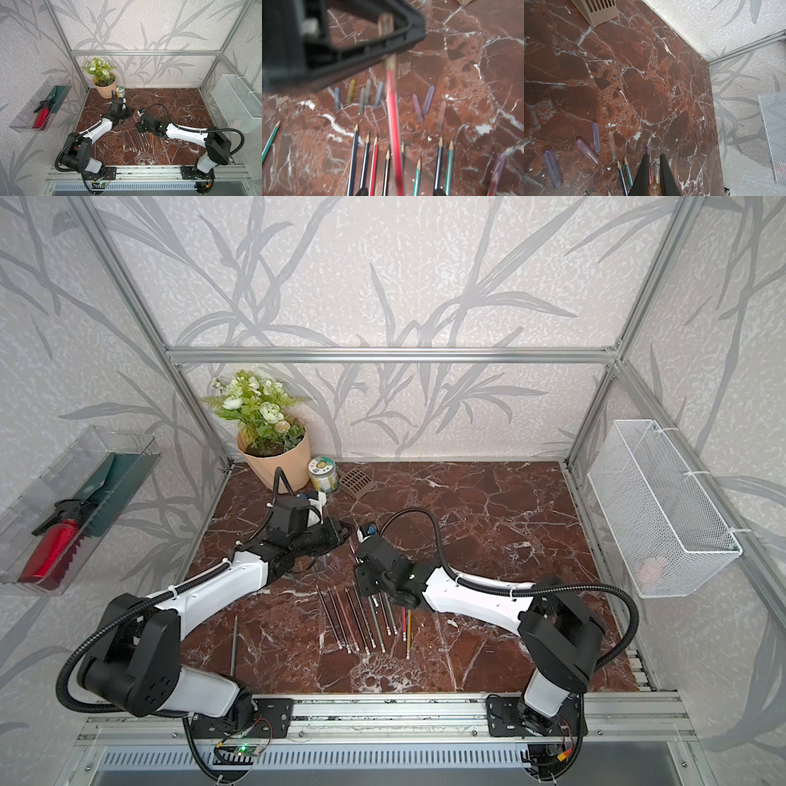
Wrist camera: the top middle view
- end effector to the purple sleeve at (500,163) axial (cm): 7
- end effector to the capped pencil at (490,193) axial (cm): 5
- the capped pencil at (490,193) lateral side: right
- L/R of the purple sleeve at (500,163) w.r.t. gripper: right
